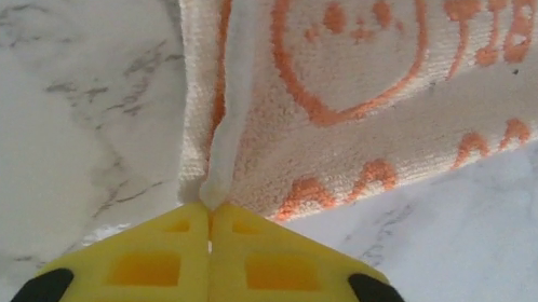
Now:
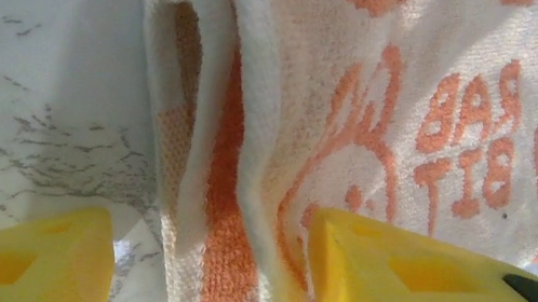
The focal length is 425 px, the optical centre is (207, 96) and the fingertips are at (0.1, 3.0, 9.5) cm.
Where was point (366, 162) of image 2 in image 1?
out of view
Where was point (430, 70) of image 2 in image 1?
out of view
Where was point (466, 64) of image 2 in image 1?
out of view
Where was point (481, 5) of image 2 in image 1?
out of view
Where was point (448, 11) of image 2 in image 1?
out of view
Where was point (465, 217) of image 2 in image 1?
[483, 65]
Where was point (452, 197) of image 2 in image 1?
[479, 42]
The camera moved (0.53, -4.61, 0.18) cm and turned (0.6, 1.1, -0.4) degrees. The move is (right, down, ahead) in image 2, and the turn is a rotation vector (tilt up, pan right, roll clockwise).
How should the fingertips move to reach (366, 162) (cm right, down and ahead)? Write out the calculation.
In image 1: out of view, so can't triangulate
Estimated depth: about 11.1 cm
Right of the camera = (x - centre x) * depth / focal length = (366 - 207) * 11.1 / 425 = 4.2 cm
Down from the camera = (y - centre y) * depth / focal length = (162 - 96) * 11.1 / 425 = 1.7 cm
From the fingertips = (right, down, depth) - fingertips = (4.2, 1.7, 11.1) - (0.1, 3.0, 9.5) = (4.1, -1.3, 1.6) cm
Would closing now pinch that exact spot? no
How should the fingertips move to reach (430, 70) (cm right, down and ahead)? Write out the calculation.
In image 1: out of view, so can't triangulate
Estimated depth: about 11.4 cm
Right of the camera = (x - centre x) * depth / focal length = (430 - 207) * 11.4 / 425 = 6.0 cm
Down from the camera = (y - centre y) * depth / focal length = (70 - 96) * 11.4 / 425 = -0.7 cm
From the fingertips = (right, down, depth) - fingertips = (6.0, -0.7, 11.4) - (0.1, 3.0, 9.5) = (5.9, -3.7, 1.9) cm
Would closing now pinch that exact spot? no
